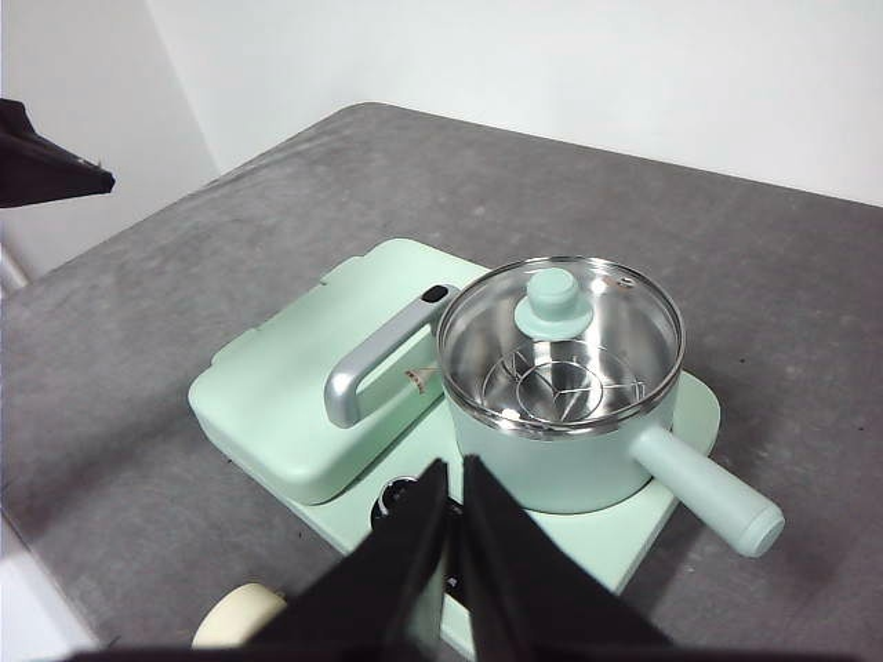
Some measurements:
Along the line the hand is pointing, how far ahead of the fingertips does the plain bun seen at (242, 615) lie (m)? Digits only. 0.205
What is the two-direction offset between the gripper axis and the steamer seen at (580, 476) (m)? 0.076 right; 0.146 down
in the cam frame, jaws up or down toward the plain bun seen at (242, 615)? down
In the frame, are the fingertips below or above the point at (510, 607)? above
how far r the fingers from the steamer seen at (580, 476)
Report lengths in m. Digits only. 0.268
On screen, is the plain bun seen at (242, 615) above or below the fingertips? below
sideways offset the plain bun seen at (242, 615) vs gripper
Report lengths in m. 0.136 left
